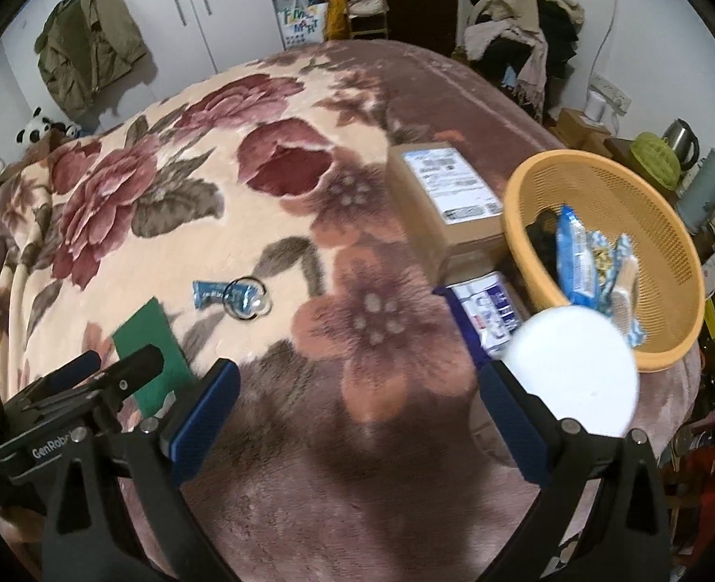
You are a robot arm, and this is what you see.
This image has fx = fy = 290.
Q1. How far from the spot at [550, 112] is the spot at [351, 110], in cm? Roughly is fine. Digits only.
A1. 159

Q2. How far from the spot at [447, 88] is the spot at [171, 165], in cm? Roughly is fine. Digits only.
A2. 65

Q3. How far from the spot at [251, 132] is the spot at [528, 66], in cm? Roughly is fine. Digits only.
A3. 135

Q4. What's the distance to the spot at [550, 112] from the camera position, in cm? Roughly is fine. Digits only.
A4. 123

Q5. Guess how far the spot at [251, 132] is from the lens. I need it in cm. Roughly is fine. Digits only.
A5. 51

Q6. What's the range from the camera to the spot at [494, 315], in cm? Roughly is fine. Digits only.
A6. 27

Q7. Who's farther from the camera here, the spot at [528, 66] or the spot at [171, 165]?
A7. spot at [528, 66]

